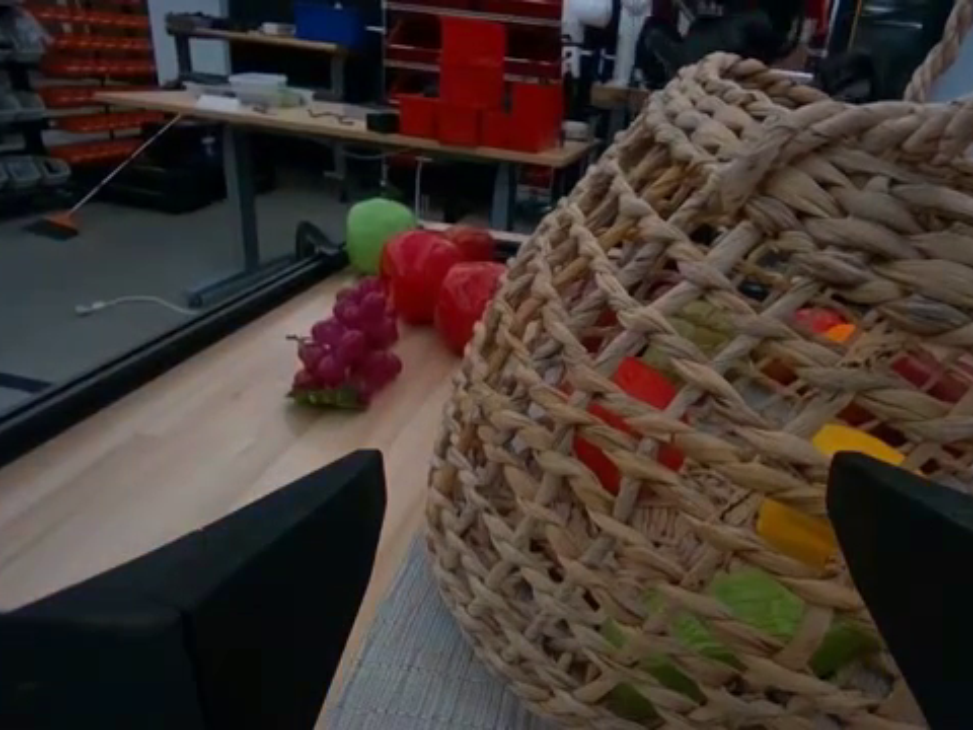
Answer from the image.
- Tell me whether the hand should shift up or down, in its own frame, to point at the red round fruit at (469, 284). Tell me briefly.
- Move the gripper down.
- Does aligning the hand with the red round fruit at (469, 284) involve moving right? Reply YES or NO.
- NO
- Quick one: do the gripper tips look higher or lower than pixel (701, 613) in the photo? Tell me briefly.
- In the photo, the gripper tips appear higher than pixel (701, 613).
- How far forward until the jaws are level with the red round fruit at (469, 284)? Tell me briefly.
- About 429 millimetres.
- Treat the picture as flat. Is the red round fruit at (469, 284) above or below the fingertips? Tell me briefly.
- The red round fruit at (469, 284) appears above the fingertips in the picture.
